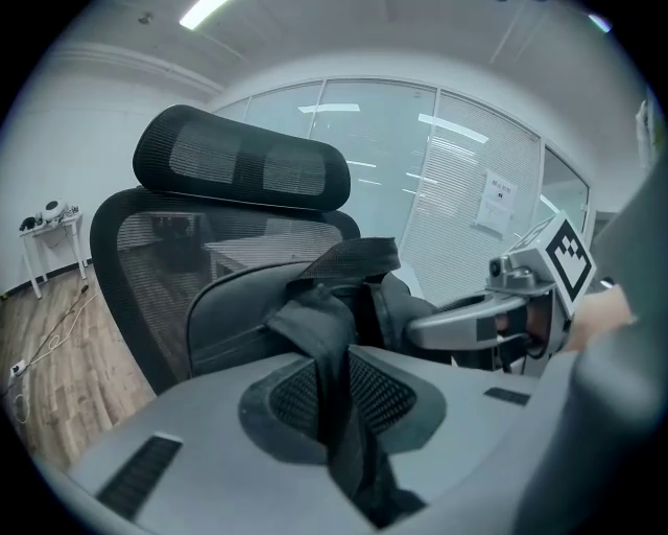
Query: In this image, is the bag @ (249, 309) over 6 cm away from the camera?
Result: Yes
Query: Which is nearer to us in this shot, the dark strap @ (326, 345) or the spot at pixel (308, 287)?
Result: The closer one is the dark strap @ (326, 345).
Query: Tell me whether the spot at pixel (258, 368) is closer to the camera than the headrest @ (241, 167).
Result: Yes
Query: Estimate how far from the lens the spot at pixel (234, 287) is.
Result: Somewhere near 11.2 cm.
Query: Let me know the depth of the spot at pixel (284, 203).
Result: The camera is 27.5 cm from the spot at pixel (284, 203).
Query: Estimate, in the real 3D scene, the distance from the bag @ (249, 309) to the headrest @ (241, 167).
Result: My estimate is 24.3 cm.
